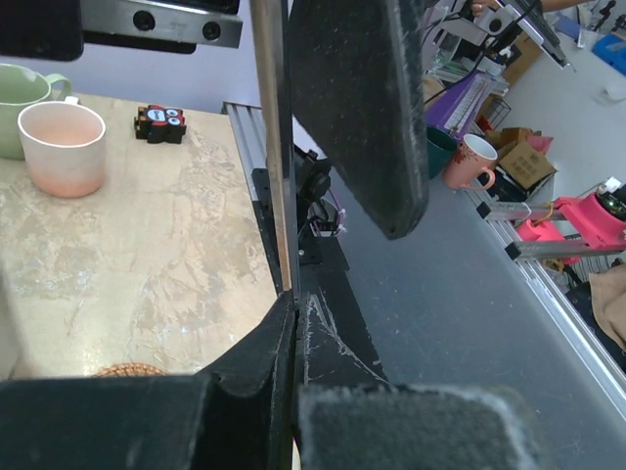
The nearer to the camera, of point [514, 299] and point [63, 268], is point [63, 268].
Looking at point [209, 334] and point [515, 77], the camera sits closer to point [209, 334].
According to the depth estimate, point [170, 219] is 52.4 centimetres from the camera.
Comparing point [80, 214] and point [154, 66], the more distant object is point [154, 66].
